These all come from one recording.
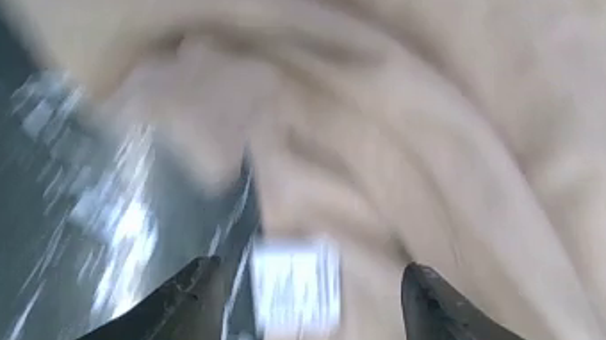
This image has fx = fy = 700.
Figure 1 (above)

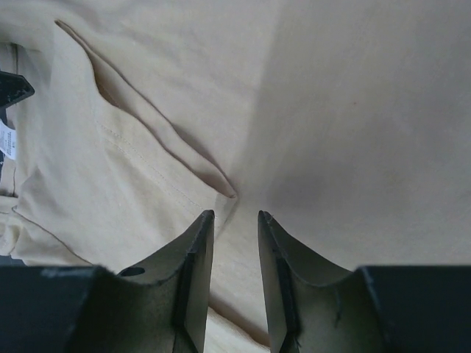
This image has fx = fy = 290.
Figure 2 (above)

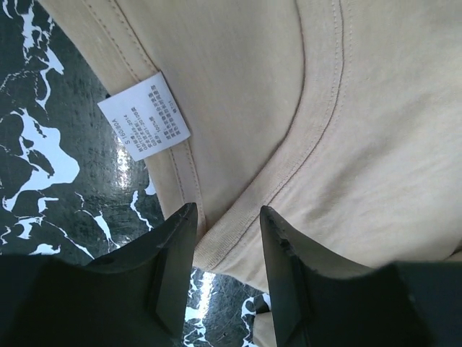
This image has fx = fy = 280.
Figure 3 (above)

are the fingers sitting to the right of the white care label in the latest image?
Yes.
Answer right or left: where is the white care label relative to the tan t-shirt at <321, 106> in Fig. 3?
Left.
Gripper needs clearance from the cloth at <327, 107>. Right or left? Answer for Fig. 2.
Left.
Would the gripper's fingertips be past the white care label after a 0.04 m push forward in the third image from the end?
No.
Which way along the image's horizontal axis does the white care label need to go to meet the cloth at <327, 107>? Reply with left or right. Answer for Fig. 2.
Right.
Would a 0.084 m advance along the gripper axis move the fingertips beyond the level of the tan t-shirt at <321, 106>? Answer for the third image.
Yes.
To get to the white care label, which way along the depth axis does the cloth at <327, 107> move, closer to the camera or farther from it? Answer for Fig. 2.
Farther.
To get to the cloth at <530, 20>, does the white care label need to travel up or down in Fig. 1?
Up.
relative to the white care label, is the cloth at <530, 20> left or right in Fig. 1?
Right.
